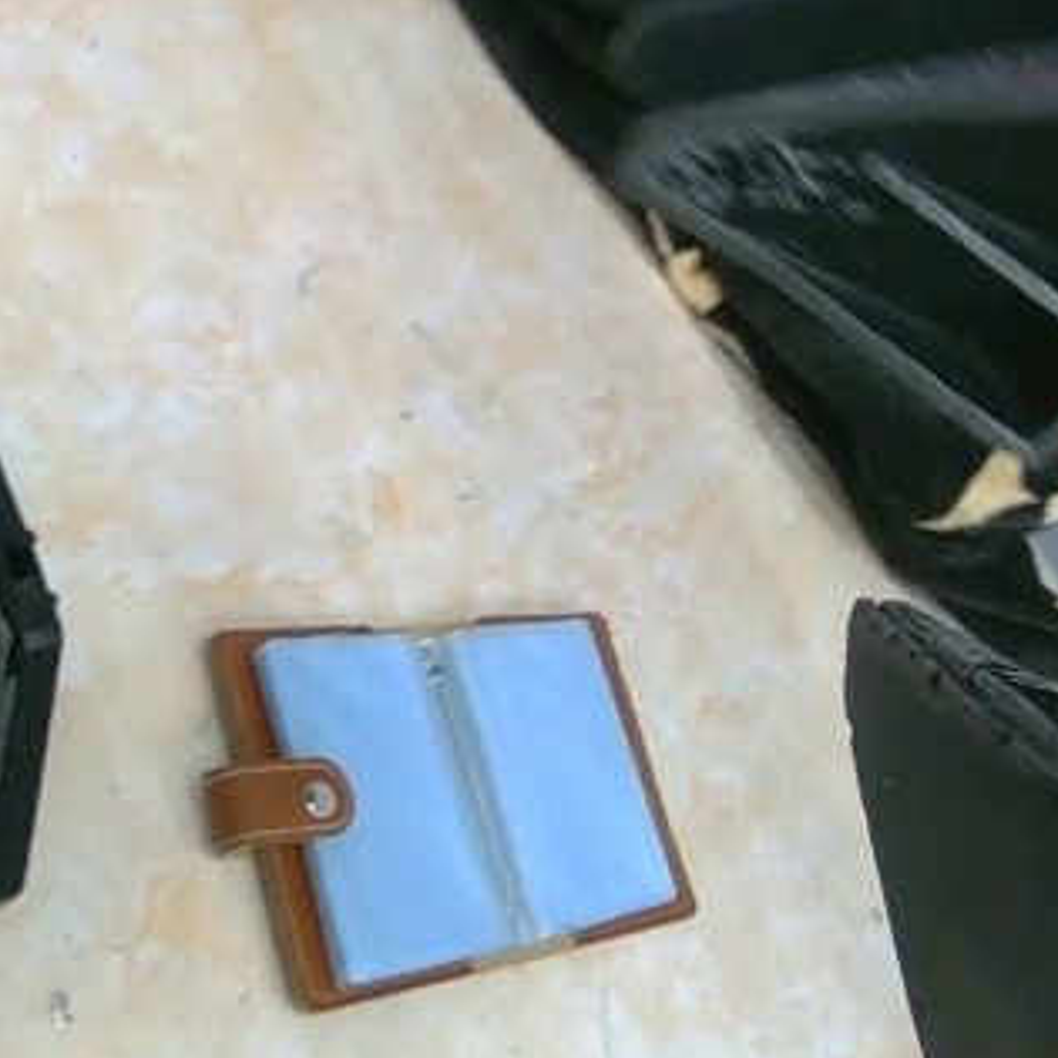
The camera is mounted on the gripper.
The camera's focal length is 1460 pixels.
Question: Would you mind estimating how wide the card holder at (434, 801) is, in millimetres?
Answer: about 98 mm

